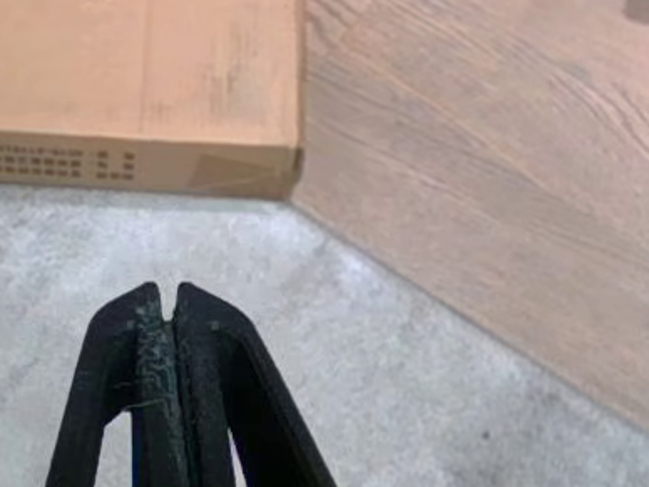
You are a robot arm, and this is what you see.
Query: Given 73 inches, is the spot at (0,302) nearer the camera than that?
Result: Yep
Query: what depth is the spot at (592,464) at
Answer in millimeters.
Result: Approximately 847 millimeters
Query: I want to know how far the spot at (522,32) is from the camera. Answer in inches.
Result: Approximately 41.7 inches
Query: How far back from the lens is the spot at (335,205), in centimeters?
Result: Approximately 93.0 centimeters
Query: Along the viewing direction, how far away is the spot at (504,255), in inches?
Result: Approximately 36.7 inches
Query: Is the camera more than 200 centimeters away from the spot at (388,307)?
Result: Nope
